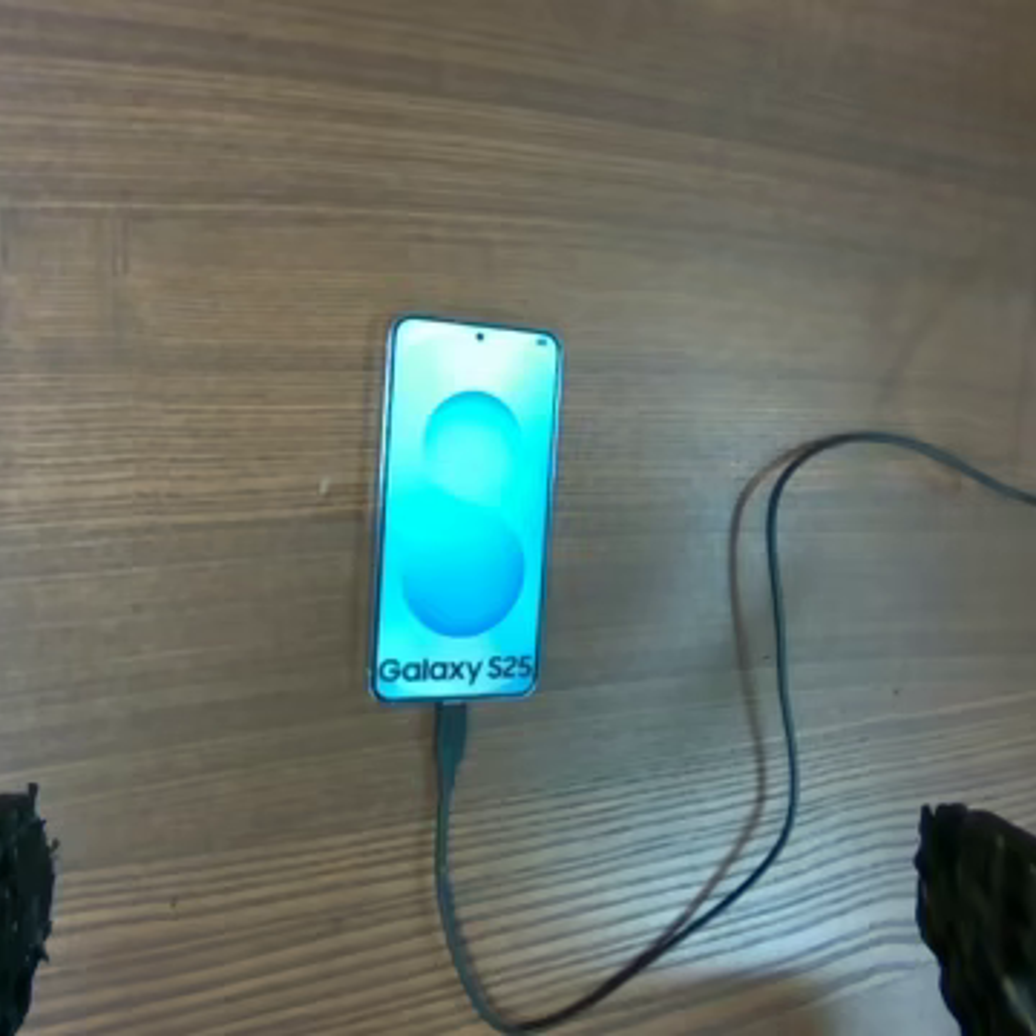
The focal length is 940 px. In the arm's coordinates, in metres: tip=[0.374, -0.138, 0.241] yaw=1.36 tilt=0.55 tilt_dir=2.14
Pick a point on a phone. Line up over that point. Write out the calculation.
Phone: at (473, 372)
Going straight down, the gripper lands at: (206, 561)
Error right in the picture ≈ 0.097 m
Error up in the picture ≈ 0.070 m
Picture right, in the arm's axes = (cos(yaw), sin(yaw)) = (cos(1.36), sin(1.36)) = (0.209, 0.978)
Picture up, in the arm's axes = (-sin(yaw), cos(yaw)) = (-0.978, 0.209)
Move = error right × picture right + error up × picture up = 0.097 × (0.209, 0.978) + 0.070 × (-0.978, 0.209) = (-0.048, 0.109) m
New position = tip + move = (0.374, -0.138) + (-0.048, 0.109) = (0.326, -0.029) m
Distance to move = √((-0.048)² + 0.109²) = 0.119 m
Lined up before the move (within 0.02 m)? 0.119 ≥ 0.02, so no
